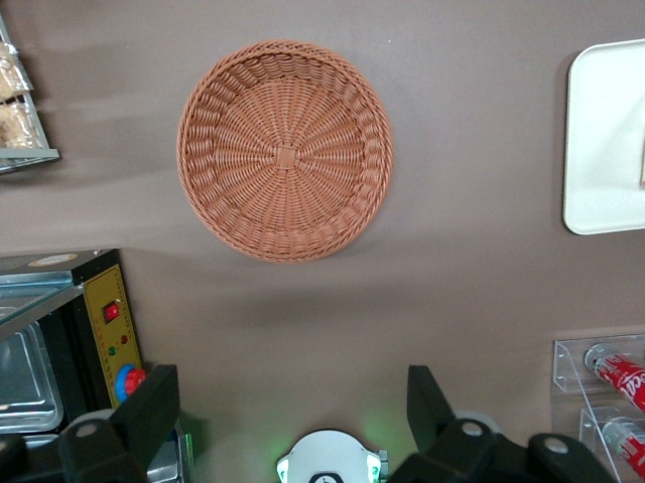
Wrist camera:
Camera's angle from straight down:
14°
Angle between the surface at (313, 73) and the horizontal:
59°
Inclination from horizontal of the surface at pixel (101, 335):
89°
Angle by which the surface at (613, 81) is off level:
0°
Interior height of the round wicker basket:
0.042 m
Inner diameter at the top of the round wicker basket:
0.274 m
